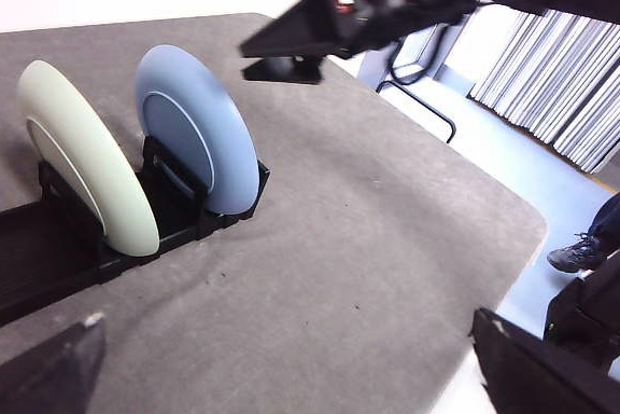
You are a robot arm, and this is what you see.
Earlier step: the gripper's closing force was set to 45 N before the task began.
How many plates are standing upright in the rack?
Two plates
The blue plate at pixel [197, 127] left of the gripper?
Yes
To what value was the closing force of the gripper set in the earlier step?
45 N
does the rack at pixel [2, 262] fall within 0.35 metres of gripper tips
No
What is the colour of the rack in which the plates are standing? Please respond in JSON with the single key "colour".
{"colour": "black"}
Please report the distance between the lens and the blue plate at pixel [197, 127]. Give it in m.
Approximately 0.472 metres
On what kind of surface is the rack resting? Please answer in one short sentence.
The rack is resting on a grey tabletop.
